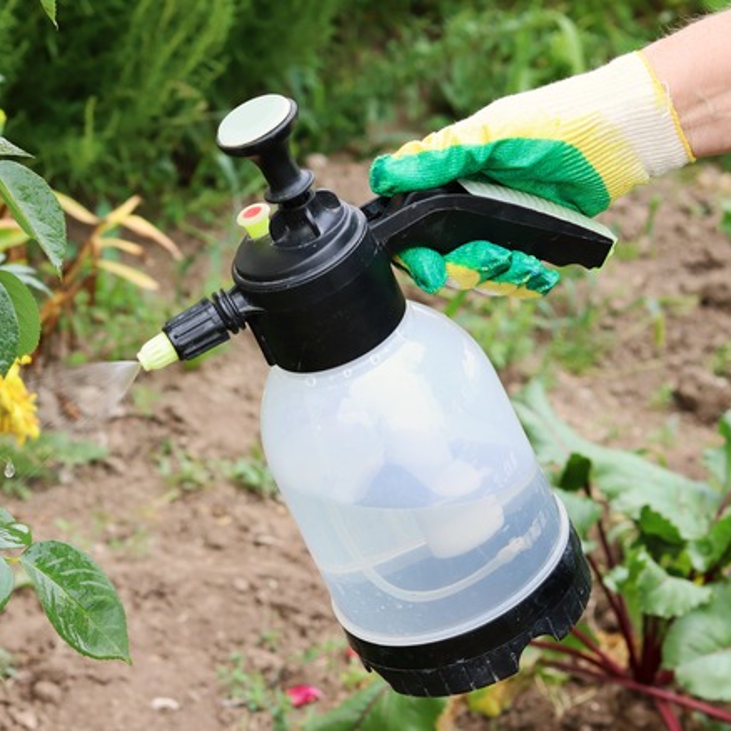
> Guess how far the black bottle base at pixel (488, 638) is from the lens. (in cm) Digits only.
107
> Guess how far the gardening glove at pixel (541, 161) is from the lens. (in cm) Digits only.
112
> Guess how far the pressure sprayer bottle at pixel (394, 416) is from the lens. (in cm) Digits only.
105
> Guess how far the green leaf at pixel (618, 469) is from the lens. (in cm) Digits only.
153
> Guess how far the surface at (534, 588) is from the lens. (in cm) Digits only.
107
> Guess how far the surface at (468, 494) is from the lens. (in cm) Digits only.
106
